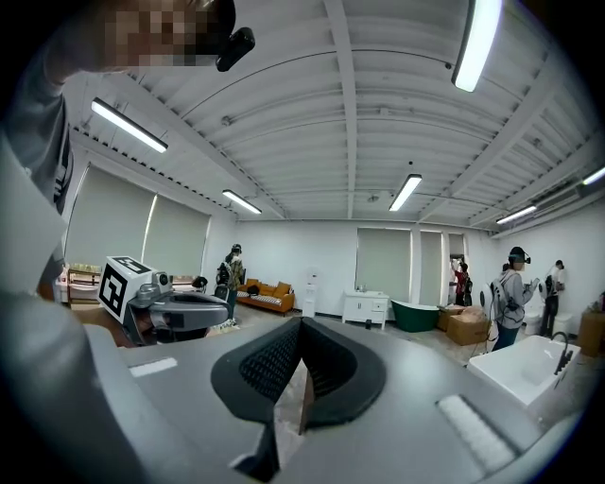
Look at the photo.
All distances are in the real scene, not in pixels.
**Question:** Next, the distance between pixel x=312, y=143 and pixel x=340, y=241.
**Answer:** Just about 2.77 m.

**Question:** Next, the distance between pixel x=309, y=260 and pixel x=315, y=277.
**Answer:** Just about 0.58 m.

**Question:** Next, the distance between pixel x=375, y=169 and pixel x=314, y=275.
**Answer:** Just about 2.76 m.

**Question:** Which lies at a shorter distance from the camera: pixel x=375, y=169 or pixel x=314, y=275?
**Answer:** Pixel x=375, y=169, I think.

**Question:** Find which of pixel x=395, y=176 and pixel x=312, y=143 lies farther from the camera.
**Answer:** It's pixel x=395, y=176.

